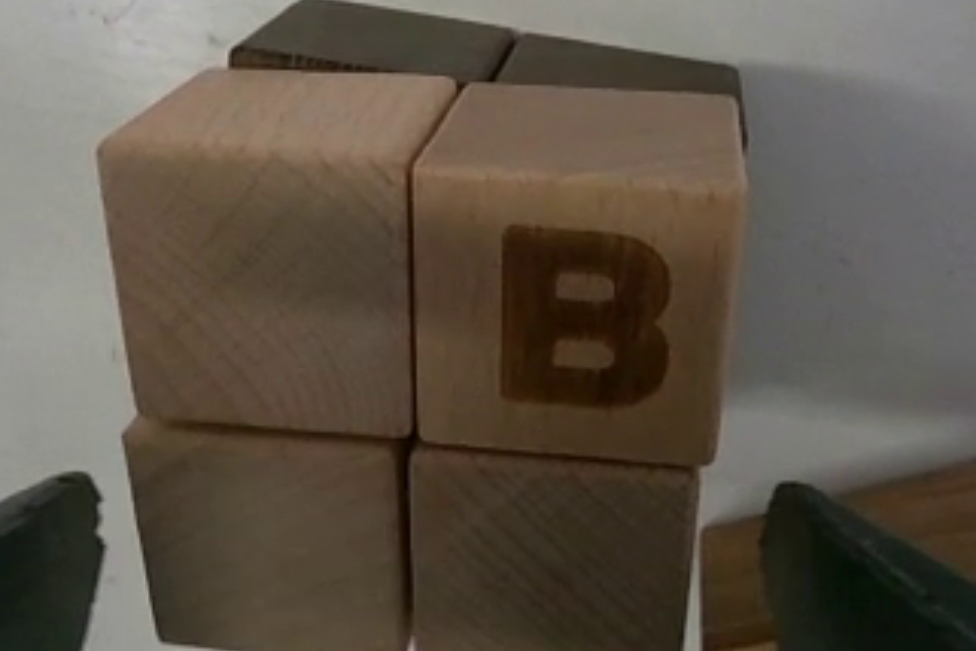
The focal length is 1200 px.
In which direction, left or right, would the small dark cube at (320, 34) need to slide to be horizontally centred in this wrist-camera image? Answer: right
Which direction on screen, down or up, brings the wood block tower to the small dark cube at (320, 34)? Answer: up
